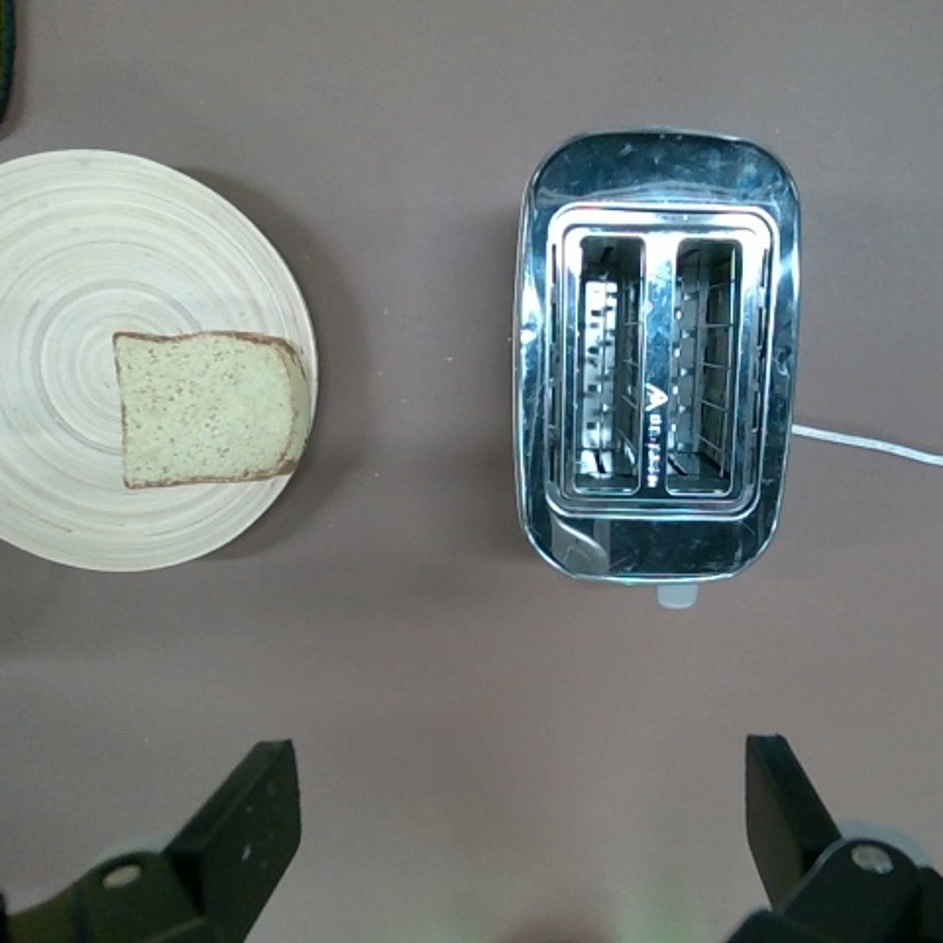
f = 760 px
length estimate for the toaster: 10 inches
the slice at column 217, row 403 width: 5 inches
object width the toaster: 6 inches
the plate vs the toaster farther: the plate
